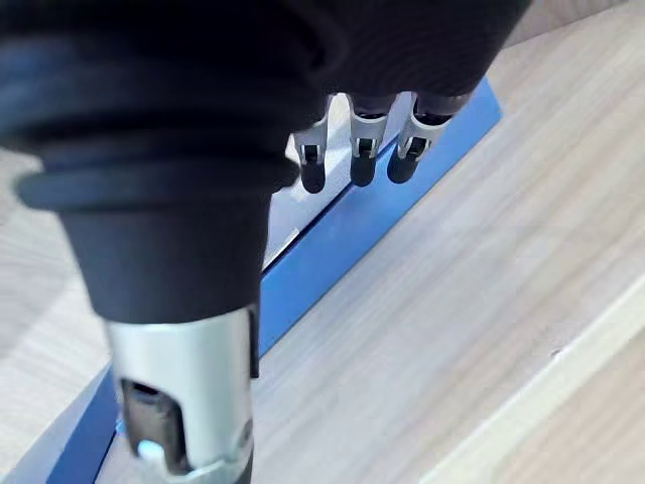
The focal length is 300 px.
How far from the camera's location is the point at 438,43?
6.4 centimetres

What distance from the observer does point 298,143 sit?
0.458 feet

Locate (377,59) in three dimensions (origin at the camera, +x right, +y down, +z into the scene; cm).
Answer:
(1.4, -4.3, 6.5)

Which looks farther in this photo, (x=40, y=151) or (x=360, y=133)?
(x=360, y=133)

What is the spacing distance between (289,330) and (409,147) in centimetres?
18.2

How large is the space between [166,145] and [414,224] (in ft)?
0.69

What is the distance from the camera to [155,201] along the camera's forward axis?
49 mm

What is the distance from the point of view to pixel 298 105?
60mm

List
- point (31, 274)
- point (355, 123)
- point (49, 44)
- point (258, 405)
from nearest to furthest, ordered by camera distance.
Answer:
point (49, 44)
point (355, 123)
point (258, 405)
point (31, 274)

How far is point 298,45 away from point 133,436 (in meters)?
0.09

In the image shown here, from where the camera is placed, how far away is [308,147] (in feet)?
0.47

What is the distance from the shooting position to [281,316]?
0.848 ft

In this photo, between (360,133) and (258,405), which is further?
(258,405)

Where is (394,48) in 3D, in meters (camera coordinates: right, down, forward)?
(0.017, -0.044, 0.064)

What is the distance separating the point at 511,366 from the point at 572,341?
0.074 feet

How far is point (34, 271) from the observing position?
0.39m

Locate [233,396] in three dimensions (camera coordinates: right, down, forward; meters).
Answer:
(-0.018, 0.032, 0.067)

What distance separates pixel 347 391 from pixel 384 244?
4.82 inches

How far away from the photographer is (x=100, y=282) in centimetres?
5.5

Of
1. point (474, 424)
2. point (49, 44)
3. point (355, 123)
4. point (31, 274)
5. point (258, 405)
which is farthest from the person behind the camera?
point (31, 274)

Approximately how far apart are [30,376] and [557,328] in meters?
0.62

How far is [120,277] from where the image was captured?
0.177ft

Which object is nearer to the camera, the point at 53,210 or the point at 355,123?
the point at 53,210
